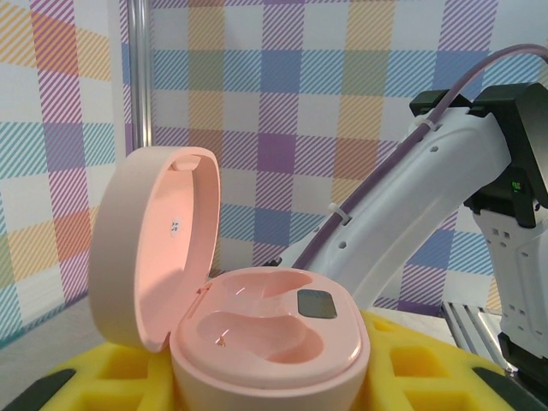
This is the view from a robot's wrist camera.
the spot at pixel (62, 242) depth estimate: 65.0 cm.
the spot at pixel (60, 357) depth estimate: 50.6 cm.
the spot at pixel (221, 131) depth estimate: 79.2 cm.
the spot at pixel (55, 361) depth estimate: 49.5 cm.
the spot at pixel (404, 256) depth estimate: 22.9 cm.
